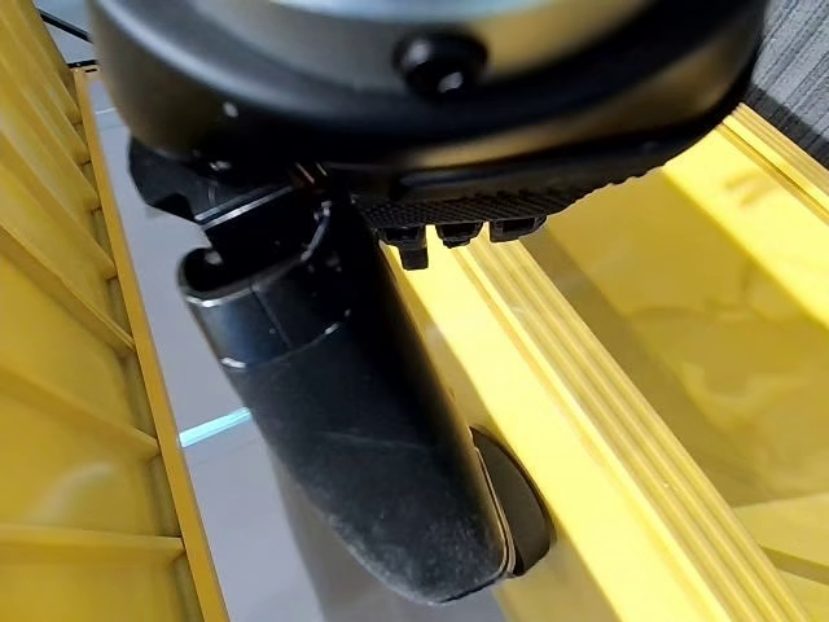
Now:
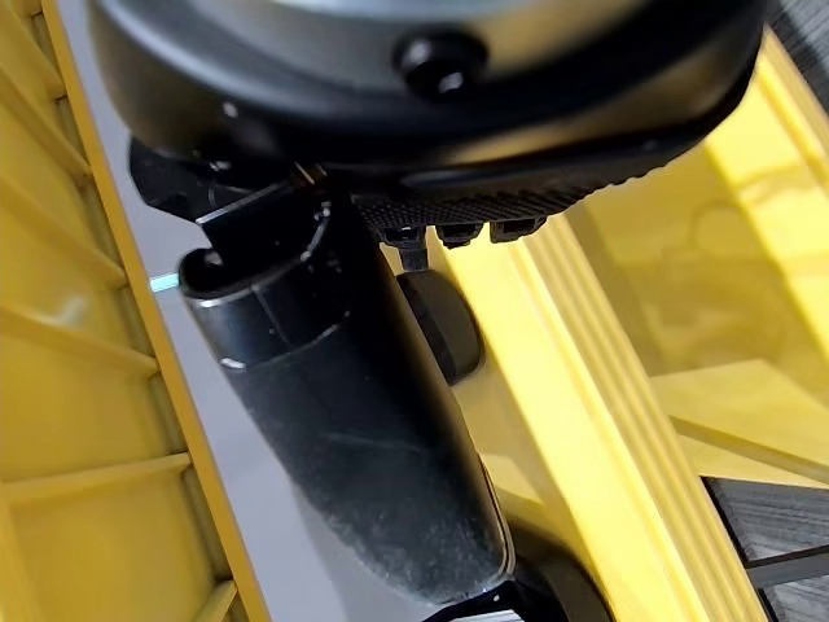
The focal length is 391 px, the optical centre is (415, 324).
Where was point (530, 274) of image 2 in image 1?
[596, 452]
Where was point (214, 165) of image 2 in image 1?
on the gripper
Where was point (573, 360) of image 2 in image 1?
[677, 571]
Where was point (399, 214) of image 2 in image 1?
on the gripper
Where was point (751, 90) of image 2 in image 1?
[787, 198]
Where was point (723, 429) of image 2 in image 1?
out of view
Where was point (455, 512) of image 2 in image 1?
on the gripper
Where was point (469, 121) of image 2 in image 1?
on the gripper
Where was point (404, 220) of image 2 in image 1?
on the gripper
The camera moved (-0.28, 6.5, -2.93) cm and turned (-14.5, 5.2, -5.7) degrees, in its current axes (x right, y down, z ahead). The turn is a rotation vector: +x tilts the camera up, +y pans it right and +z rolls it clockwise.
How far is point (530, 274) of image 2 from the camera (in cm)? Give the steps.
Same point in image 1: (596, 452)
Lens distortion: small
Corrected for the turn = (596, 452) rotated by (14.5, -5.2, 5.7) degrees = (539, 360)
Disparity in y = 360 - 274 = 86 px
Pixels from centre = 360 - 324 = 36 px
Depth = (focal length · move down - pixels from centre · move ahead) / disparity = (391 · 6.5 - 36 · (-2.93)) / 86 = (2541.5 - (-105.48)) / 86 = 2646.98 / 86 = 30.8 cm
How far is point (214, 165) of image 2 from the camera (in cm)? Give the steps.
Same point in image 1: it moves with the camera, so can't triangulate
Estimated depth ≈ 5.7 cm
